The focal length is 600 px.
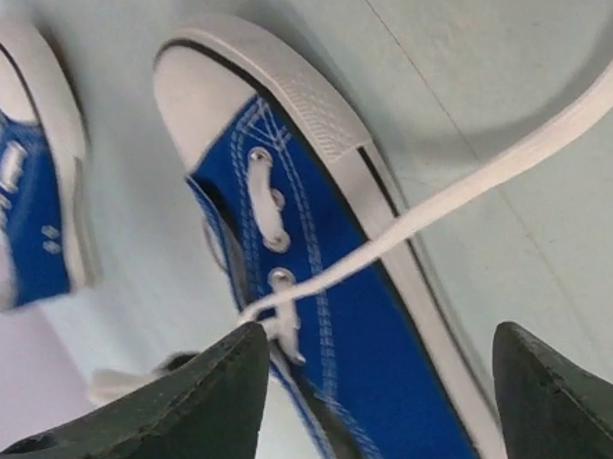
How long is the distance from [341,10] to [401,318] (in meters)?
0.12

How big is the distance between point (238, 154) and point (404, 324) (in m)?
0.10

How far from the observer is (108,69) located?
1.277 ft

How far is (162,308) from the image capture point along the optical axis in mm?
479

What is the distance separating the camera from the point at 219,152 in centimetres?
25.7

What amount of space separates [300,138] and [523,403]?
0.15 metres

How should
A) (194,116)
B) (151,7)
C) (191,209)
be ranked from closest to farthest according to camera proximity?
(194,116) < (151,7) < (191,209)

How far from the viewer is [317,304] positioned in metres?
0.24

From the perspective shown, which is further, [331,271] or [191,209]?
[191,209]

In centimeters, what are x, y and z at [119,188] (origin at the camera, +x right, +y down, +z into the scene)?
(-13.2, -2.8, 44.8)

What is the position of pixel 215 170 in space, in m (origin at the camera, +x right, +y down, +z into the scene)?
(-0.038, -0.025, 0.263)

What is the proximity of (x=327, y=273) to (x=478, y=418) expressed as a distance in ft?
0.29

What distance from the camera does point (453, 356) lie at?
238mm

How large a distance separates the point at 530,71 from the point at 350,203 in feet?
0.28

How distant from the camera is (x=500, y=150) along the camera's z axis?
0.664 feet

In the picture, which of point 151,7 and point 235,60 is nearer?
point 235,60

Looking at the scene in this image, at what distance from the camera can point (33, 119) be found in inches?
16.52

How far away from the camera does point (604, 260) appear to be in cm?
18.7

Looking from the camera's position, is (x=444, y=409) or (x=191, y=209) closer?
(x=444, y=409)

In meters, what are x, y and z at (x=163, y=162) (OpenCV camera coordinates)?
(-0.086, -0.041, 0.385)

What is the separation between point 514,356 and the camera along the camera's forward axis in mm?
117

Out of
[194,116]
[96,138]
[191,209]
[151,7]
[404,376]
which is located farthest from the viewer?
[96,138]
